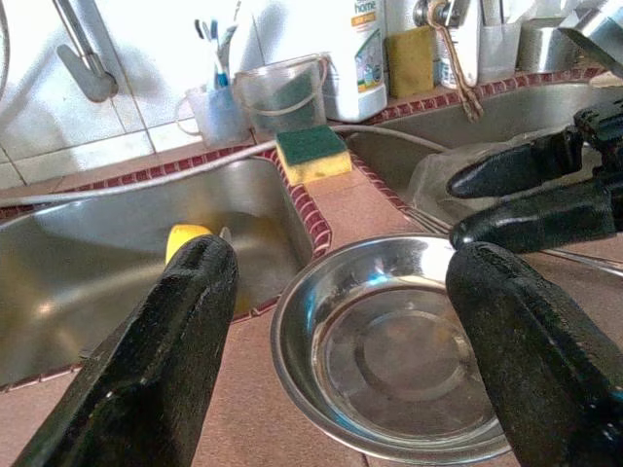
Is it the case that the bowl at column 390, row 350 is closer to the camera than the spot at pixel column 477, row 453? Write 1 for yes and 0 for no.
0
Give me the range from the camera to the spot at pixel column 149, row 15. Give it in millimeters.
500 mm
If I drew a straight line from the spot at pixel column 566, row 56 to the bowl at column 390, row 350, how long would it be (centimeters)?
59.2 cm
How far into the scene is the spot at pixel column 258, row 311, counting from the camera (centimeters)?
26.0 cm
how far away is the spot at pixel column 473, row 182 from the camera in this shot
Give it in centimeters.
25.3 cm
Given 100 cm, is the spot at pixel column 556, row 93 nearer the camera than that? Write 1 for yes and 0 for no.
1
